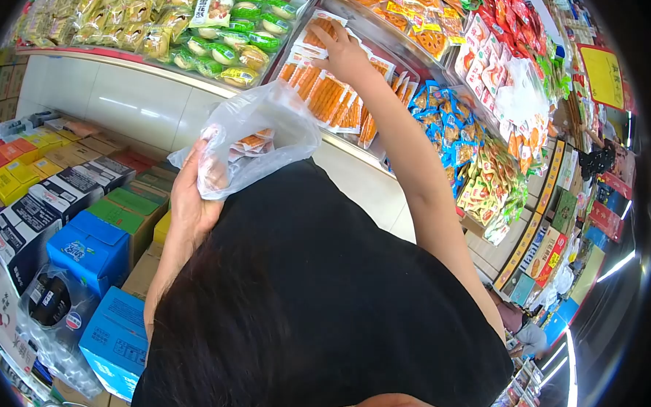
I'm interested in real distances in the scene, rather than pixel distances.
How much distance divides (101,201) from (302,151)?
2.515 feet

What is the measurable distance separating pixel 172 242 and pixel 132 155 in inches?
47.74

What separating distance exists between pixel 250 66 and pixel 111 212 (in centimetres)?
66.7

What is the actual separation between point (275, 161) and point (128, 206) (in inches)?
26.40

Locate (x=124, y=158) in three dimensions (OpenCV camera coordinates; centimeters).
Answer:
(-113.2, -26.7, 87.4)

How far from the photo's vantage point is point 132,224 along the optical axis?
51.2cm

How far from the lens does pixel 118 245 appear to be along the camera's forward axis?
0.421 m

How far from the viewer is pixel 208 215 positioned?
0.249 m

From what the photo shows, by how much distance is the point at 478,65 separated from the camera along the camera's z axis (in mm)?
364

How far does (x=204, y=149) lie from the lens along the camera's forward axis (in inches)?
8.95

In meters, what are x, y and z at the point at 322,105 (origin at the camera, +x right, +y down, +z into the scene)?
(-0.003, -0.194, 0.417)

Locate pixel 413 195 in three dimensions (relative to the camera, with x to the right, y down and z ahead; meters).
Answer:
(0.134, -0.013, 0.321)

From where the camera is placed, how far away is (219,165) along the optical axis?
0.248 meters

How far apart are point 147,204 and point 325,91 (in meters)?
0.733

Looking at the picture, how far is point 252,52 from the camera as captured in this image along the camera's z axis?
0.360m

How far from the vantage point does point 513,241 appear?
1.375 meters

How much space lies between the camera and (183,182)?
220mm
